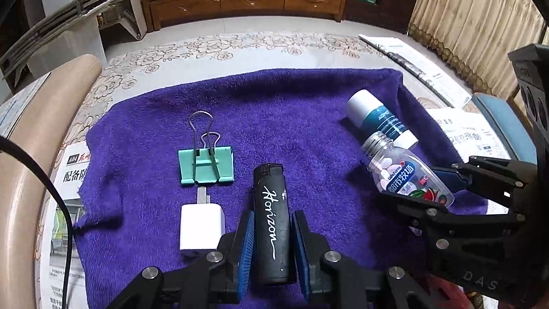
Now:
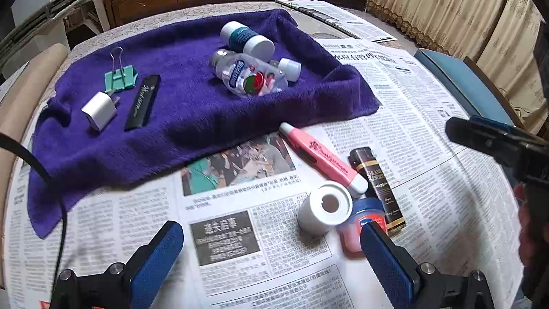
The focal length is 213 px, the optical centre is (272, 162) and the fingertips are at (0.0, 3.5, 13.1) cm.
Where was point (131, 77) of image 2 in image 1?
[228, 166]
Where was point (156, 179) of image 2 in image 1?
out of view
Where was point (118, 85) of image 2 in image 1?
[205, 175]
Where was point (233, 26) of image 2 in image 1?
[368, 102]
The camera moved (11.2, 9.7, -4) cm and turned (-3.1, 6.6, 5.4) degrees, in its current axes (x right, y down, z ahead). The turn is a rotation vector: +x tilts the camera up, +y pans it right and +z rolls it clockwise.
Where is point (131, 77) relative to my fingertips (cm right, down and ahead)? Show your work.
Match in image 1: (228, 166)
Lens distortion: too large to triangulate
Estimated depth ≈ 19.1 cm
Right of the camera ≈ -16.2 cm
Down from the camera ≈ -9.8 cm
Offset = (right, down, depth) - fingertips = (-16.2, -9.8, 19.1) - (0.0, 3.5, 13.1) = (-16.2, -13.3, 6.0) cm
Between the fingers? no
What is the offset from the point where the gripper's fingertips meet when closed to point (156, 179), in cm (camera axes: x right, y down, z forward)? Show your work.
Match in image 1: out of view, so can't triangulate
Estimated depth ≈ 14.7 cm
Right of the camera ≈ -9.0 cm
Down from the camera ≈ 1.3 cm
Offset = (right, down, depth) - fingertips = (-9.0, 1.3, 14.7) - (0.0, 3.5, 13.1) = (-9.0, -2.2, 1.6) cm
Between the fingers? no
